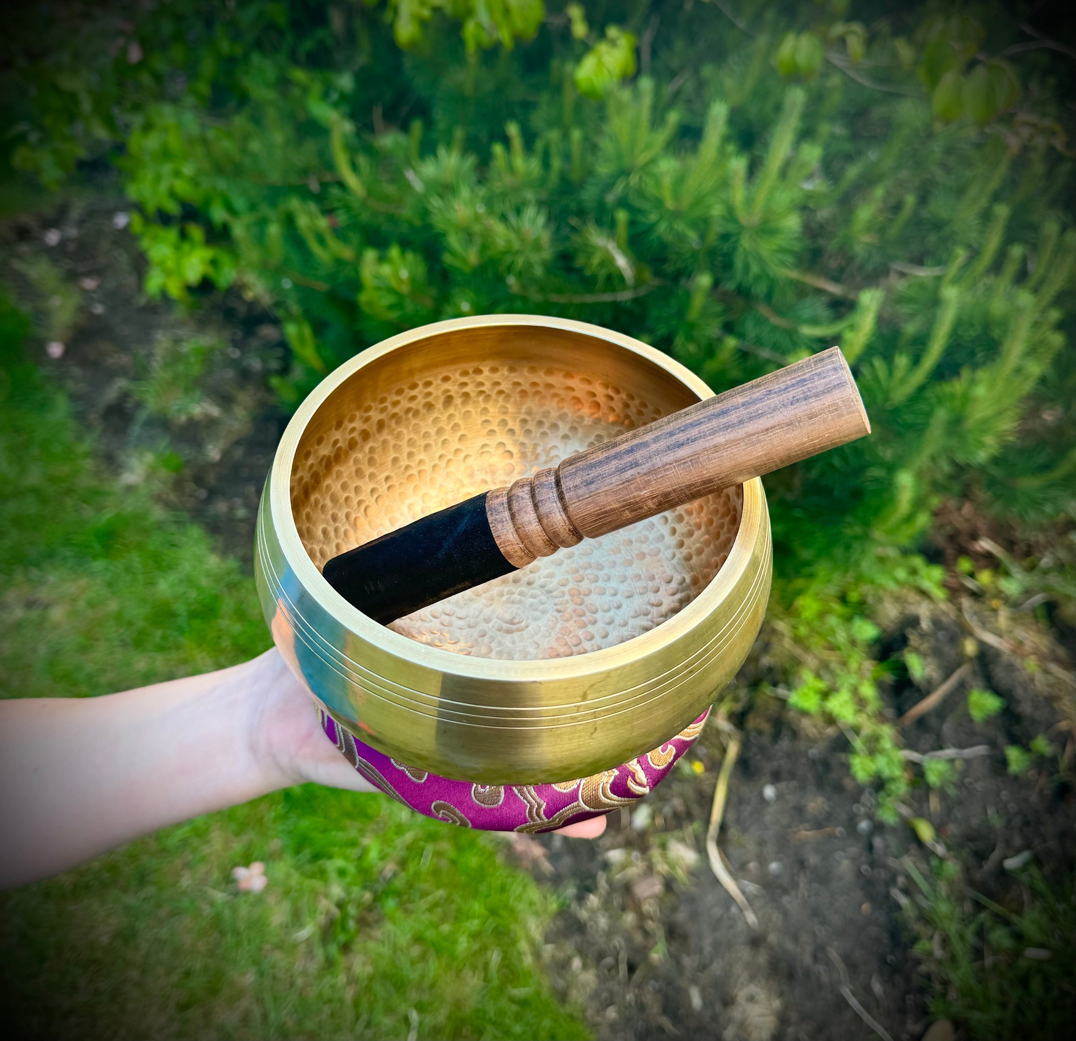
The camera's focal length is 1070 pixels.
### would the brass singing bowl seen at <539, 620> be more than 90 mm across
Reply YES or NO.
YES

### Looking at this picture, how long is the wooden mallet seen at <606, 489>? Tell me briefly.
Around 157 mm long.

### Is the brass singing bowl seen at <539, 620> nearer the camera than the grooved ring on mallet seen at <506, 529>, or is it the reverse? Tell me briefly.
Closer: the grooved ring on mallet

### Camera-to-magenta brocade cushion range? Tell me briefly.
333 mm.

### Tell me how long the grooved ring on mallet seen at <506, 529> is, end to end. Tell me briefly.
Looks like 25 mm.

